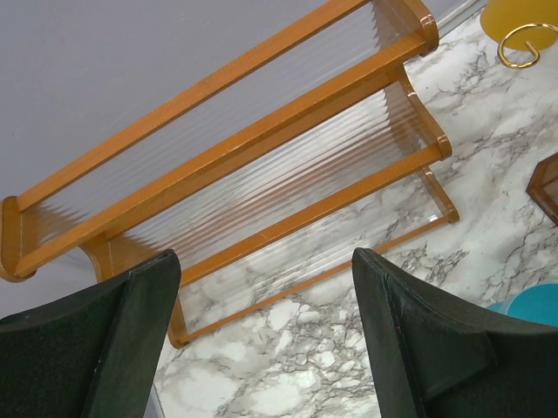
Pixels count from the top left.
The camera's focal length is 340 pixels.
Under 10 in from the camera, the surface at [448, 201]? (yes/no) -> no
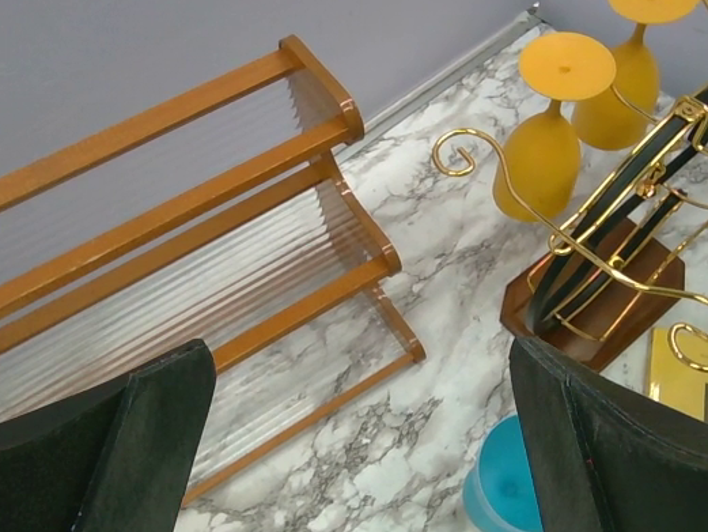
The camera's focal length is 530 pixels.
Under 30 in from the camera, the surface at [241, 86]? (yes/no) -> yes
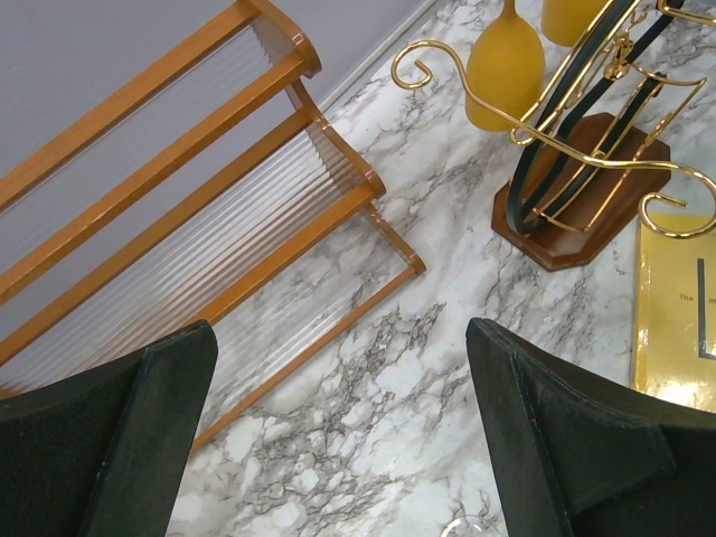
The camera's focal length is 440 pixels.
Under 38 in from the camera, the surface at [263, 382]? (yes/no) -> yes
